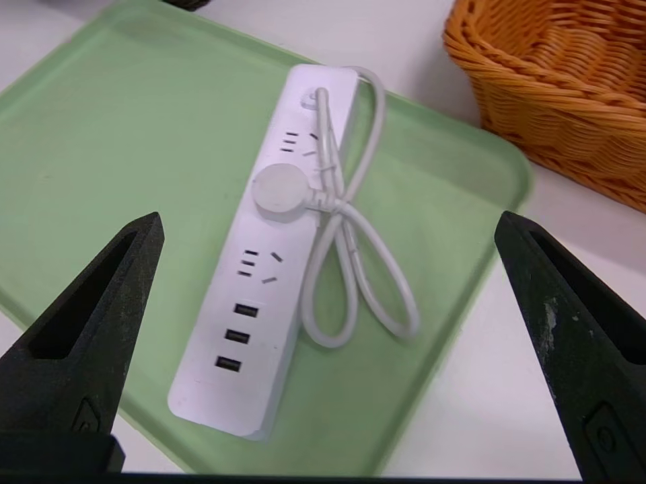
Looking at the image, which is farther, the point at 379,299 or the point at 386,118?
the point at 386,118

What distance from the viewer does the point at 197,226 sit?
11.06 inches

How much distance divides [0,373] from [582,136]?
270 mm

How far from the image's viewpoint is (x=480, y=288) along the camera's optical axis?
255mm

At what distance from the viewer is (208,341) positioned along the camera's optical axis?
21.5 centimetres

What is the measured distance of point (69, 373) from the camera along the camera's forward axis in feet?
0.217

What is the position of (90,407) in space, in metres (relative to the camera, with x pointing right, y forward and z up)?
(-0.041, 0.072, -0.029)

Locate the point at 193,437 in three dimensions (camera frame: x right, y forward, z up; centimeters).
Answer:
(-6.8, 22.1, -10.2)

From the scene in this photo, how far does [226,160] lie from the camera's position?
306mm

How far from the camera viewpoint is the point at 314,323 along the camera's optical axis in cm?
22.9

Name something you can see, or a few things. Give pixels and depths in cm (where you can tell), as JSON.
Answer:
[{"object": "orange wicker basket", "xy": [583, 114], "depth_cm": 21.2}, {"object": "green tray", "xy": [79, 155], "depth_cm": 31.2}, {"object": "looped white cord", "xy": [370, 243]}, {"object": "white power strip", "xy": [223, 316], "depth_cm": 22.0}]

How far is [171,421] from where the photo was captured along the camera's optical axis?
0.225 metres

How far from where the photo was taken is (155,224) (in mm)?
108

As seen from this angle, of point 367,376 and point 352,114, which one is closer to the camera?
point 367,376

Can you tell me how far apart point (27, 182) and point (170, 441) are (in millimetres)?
217

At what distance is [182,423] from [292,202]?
0.131 metres

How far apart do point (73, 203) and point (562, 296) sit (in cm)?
30.2

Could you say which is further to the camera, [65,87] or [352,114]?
[65,87]
